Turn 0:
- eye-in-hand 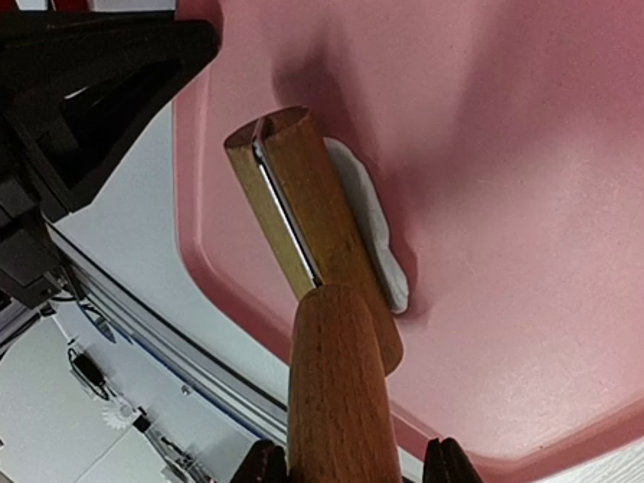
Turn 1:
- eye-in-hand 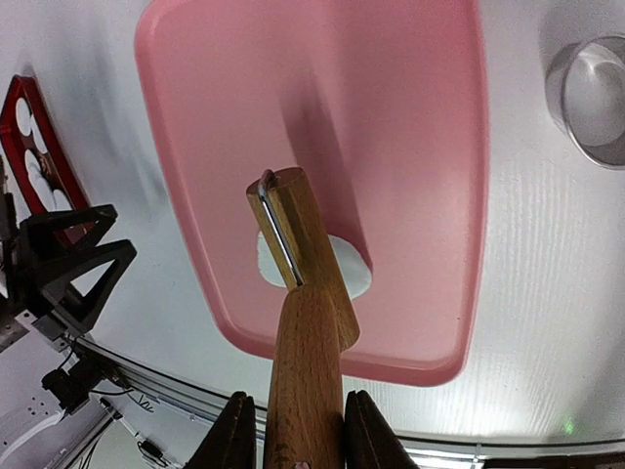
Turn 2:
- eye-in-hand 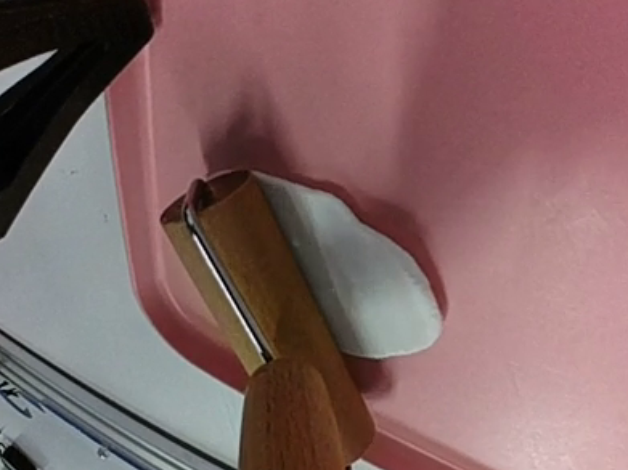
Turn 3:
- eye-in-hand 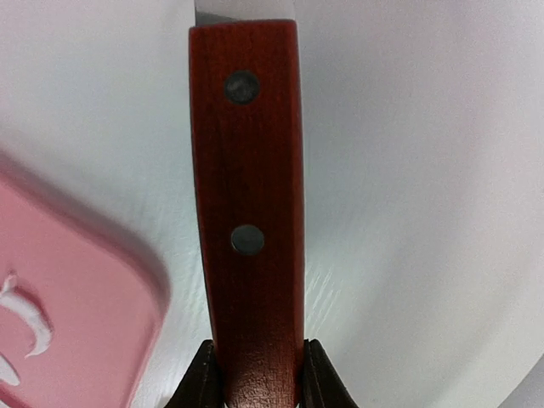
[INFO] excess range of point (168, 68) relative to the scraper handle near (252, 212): 50 mm
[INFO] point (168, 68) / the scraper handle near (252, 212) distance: 86 mm
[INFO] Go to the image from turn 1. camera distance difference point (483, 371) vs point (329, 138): 35 mm
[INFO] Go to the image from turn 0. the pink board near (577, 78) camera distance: 102 mm
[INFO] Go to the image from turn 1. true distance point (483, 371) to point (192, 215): 265 mm
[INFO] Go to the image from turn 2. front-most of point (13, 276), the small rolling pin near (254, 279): the small rolling pin near (254, 279)
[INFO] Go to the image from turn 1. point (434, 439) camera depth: 287 mm
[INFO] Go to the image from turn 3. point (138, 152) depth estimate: 120 mm
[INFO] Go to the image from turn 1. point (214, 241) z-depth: 268 mm
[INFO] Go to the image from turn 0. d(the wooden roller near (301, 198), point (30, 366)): 1763 mm
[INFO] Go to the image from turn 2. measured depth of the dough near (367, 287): 169 mm
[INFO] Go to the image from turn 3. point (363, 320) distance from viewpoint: 144 mm
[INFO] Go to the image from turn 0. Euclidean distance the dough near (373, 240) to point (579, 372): 90 mm
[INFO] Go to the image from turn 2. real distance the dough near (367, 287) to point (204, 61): 83 mm
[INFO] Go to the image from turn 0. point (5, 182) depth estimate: 108 mm
